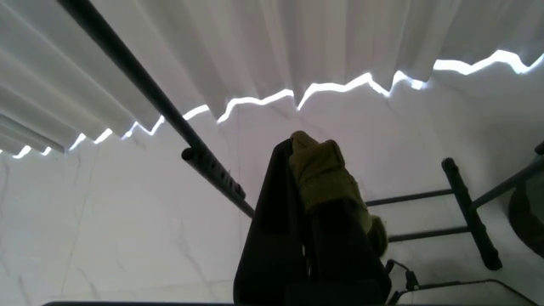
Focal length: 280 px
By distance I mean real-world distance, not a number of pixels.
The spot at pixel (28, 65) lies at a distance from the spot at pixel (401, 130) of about 1.6 m.
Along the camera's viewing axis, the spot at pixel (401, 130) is 1.2 m out.
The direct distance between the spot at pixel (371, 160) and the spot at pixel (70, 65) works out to 1.3 m.
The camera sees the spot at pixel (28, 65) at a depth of 1.1 m.
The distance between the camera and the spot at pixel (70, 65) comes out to 1.1 m.
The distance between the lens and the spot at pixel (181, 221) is 1.2 m.
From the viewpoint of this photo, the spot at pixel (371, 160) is 1.2 m away.
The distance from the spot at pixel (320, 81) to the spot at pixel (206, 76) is 0.5 m.
